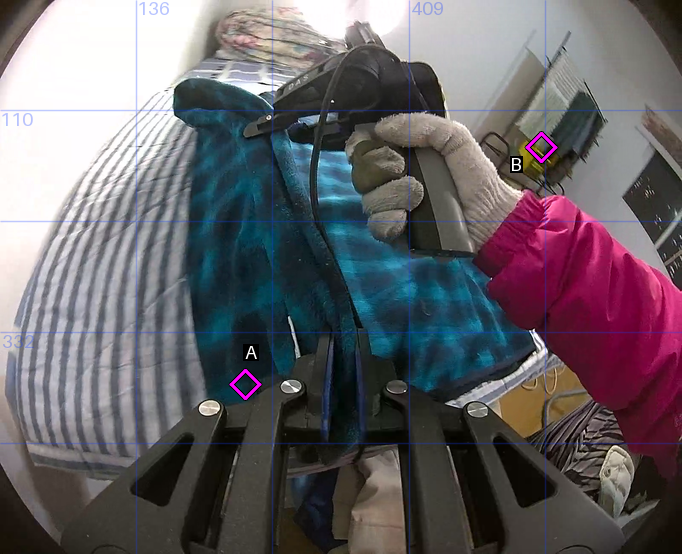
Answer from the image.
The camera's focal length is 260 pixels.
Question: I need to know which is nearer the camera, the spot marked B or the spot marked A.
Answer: the spot marked A

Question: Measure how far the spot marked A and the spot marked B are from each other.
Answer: 2834 mm

